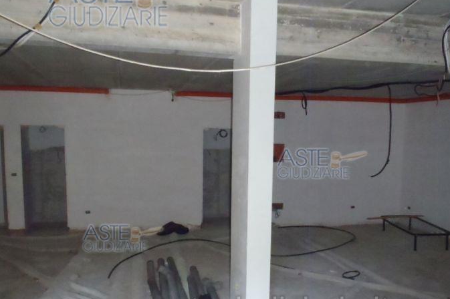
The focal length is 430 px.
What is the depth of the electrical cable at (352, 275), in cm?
577.1
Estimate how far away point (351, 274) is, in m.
5.756
